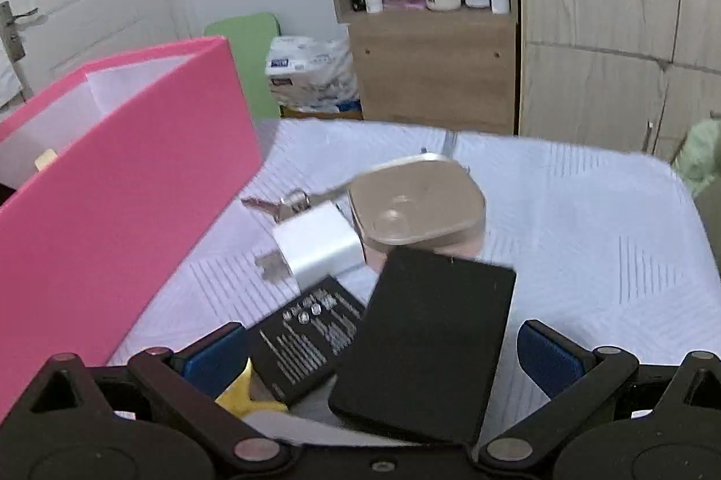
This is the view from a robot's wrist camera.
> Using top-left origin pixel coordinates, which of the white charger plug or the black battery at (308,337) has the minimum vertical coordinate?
the white charger plug
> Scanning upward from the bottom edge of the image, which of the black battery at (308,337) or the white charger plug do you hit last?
the white charger plug
